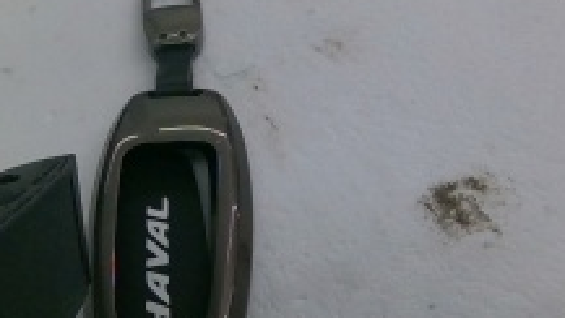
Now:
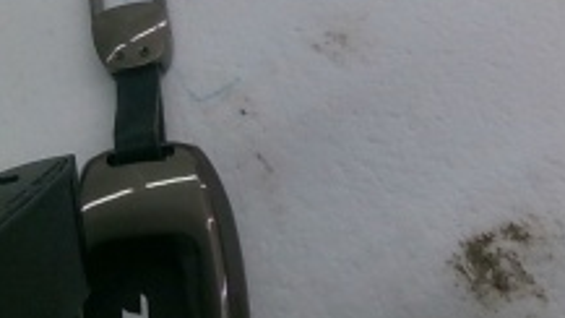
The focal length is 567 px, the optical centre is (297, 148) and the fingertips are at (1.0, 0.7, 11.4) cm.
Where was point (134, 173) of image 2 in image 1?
[169, 104]
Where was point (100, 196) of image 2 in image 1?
[141, 117]
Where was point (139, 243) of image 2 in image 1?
[168, 154]
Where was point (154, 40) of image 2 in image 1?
[192, 28]
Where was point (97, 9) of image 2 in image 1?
[148, 9]
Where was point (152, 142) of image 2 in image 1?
[185, 87]
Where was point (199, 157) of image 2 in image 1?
[221, 101]
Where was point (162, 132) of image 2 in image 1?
[192, 86]
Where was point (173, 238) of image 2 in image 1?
[197, 145]
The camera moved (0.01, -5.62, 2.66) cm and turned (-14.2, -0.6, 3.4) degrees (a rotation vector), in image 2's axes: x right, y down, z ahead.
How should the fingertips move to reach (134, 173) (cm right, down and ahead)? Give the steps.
Match in image 1: (169, 104)
Lens distortion: small
With the camera's turn undone = (169, 104) rotated by (14.2, 0.6, -3.4) degrees = (162, -35)
Shift in y = -35 − 173 = -208 px
Pixels from centre = -35 − 148 = -183 px
Depth = (focal length × move down − pixels from centre × move ahead) ÷ shift = (567 × (-5.62) − (-183) × 2.66) ÷ (-208) = (-3186.54 − (-486.78)) ÷ (-208) = -2699.76 ÷ (-208) = 13.0 cm
Right of the camera = (x − centre x) × depth ÷ focal length = (134 − 297) × 13.0 ÷ 567 = -3.7 cm
Down from the camera = (y − centre y) × depth ÷ focal length = (173 − 148) × 13.0 ÷ 567 = 0.6 cm
From the fingertips = (right, down, depth) − fingertips = (-3.7, 0.6, 13.0) − (1.0, 0.7, 11.4) = (-4.7, -0.1, 1.6) cm
Between the fingers? no
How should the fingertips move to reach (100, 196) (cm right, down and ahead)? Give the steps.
Match in image 1: (141, 117)
Lens distortion: small
With the camera's turn undone = (141, 117) rotated by (14.2, 0.6, -3.4) degrees = (135, -19)
Shift in y = -19 − 196 = -215 px
Pixels from centre = -19 − 148 = -167 px
Depth = (focal length × move down − pixels from centre × move ahead) ÷ shift = (567 × (-5.62) − (-167) × 2.66) ÷ (-215) = (-3186.54 − (-444.22)) ÷ (-215) = -2742.32 ÷ (-215) = 12.8 cm
Right of the camera = (x − centre x) × depth ÷ focal length = (100 − 297) × 12.8 ÷ 567 = -4.4 cm
Down from the camera = (y − centre y) × depth ÷ focal length = (196 − 148) × 12.8 ÷ 567 = 1.1 cm
From the fingertips = (right, down, depth) − fingertips = (-4.4, 1.1, 12.8) − (1.0, 0.7, 11.4) = (-5.4, 0.4, 1.4) cm
Between the fingers? no
